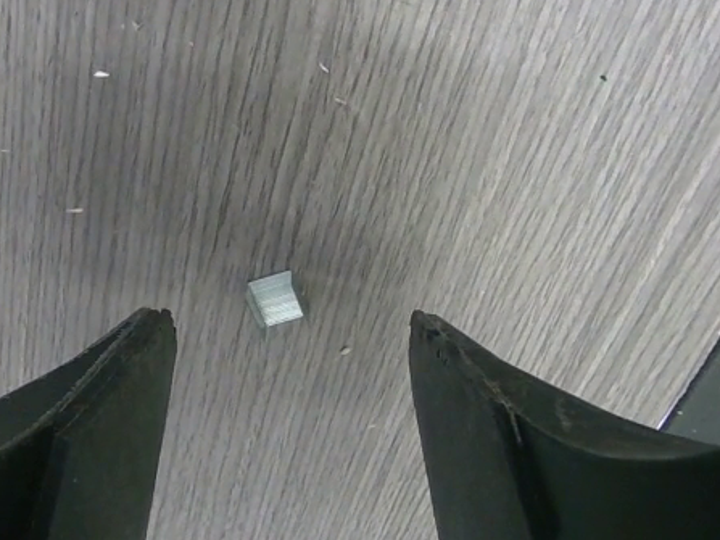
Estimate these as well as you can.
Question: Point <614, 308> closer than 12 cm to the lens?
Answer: No.

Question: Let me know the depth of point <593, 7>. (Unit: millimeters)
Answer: 138 mm from the camera.

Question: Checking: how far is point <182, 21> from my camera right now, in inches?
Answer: Maybe 5.2 in.

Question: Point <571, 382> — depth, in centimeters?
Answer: Estimated at 18.6 cm.

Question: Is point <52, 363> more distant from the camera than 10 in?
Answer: No.

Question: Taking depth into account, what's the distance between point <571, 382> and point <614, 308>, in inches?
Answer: Around 1.0 in, point to point.

